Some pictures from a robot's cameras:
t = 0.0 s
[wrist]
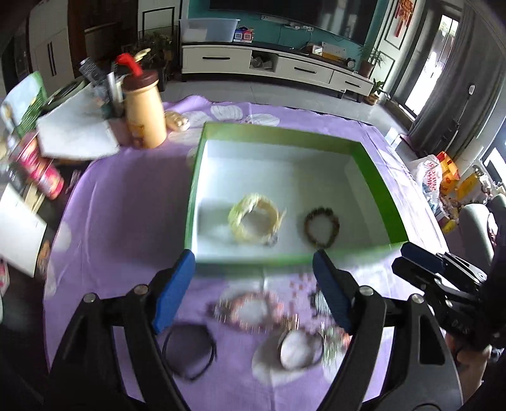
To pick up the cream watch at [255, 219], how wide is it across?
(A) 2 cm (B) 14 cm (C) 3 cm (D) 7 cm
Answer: (D)
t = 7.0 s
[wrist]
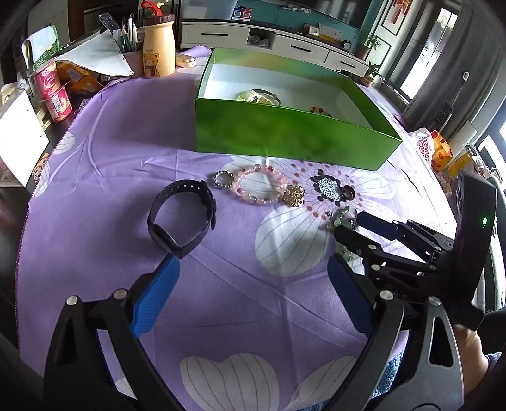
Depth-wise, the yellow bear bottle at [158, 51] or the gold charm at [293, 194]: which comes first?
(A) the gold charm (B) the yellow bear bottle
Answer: (A)
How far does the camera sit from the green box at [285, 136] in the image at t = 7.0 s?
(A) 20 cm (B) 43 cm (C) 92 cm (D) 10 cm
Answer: (A)
